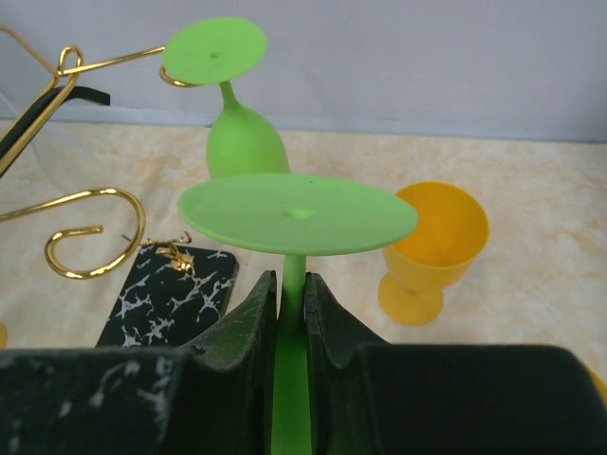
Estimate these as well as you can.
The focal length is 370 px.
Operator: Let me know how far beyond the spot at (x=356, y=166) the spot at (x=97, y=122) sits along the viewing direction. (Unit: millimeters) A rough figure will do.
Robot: 133 millimeters
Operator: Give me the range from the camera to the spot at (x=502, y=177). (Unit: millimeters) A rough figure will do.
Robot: 508 millimeters
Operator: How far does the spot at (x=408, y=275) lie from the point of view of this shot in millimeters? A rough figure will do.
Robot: 312 millimeters
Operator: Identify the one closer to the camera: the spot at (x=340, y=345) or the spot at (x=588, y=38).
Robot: the spot at (x=340, y=345)
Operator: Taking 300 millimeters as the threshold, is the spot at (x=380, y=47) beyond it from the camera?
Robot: yes
